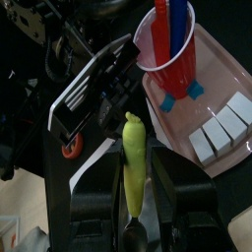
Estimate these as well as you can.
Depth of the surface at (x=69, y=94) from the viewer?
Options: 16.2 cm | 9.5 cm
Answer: 16.2 cm
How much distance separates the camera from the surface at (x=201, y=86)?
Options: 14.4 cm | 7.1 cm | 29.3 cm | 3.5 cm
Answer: 29.3 cm
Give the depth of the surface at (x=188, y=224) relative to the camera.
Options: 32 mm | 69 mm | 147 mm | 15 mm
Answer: 69 mm
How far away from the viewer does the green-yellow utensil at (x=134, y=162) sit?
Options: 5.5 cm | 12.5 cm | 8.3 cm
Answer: 12.5 cm
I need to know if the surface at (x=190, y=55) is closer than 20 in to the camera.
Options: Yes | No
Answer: Yes
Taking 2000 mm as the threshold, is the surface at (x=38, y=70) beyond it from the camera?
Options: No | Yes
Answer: No
